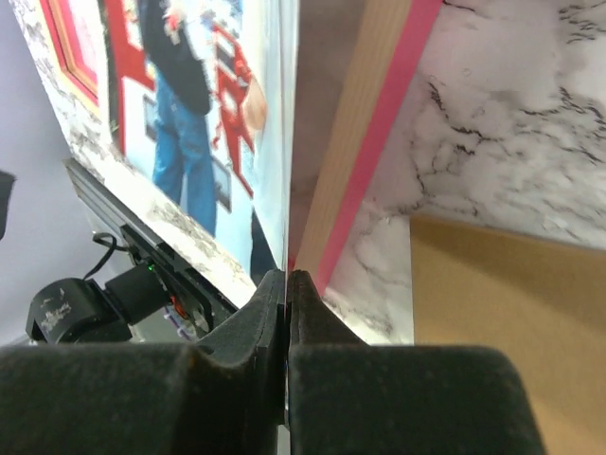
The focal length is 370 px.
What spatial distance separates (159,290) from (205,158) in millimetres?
276

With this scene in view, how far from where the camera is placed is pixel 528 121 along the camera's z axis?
4.40 inches

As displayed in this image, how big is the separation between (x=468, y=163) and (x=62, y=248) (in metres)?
0.730

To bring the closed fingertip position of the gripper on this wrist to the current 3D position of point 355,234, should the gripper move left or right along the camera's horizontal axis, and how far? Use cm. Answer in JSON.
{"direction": "right", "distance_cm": 3.2}

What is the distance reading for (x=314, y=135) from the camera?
17.8 cm

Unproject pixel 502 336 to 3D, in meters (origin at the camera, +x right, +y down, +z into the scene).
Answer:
(0.080, 0.043, 0.150)

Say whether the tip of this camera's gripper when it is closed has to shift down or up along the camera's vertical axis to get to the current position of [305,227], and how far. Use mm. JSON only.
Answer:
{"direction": "up", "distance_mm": 21}

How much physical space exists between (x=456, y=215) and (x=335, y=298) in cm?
10.6

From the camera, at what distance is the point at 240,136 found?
0.194 metres

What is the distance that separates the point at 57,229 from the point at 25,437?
29.05 inches

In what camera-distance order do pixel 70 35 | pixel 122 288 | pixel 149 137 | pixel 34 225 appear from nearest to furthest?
pixel 149 137
pixel 70 35
pixel 122 288
pixel 34 225

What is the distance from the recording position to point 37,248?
0.633 m

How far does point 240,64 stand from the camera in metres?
0.174

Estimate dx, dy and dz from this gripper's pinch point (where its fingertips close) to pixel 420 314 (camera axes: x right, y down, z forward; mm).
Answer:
(61, 21, 29)

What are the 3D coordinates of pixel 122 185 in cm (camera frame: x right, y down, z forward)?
(-21.5, -5.2, 43.5)

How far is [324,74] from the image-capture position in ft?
0.517

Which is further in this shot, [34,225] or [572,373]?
[34,225]

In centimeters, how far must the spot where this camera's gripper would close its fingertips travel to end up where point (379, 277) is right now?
6.2

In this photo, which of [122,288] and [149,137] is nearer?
[149,137]

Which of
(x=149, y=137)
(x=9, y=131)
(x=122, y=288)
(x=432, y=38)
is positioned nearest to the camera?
(x=432, y=38)

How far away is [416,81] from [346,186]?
61 millimetres

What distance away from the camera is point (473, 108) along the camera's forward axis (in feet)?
0.398

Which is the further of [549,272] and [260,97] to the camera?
[260,97]

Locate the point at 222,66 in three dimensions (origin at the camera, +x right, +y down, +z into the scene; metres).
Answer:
(-0.042, -0.081, 0.185)

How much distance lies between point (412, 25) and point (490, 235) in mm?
77

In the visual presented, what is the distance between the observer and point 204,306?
409 millimetres

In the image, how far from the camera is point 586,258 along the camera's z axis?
116 mm
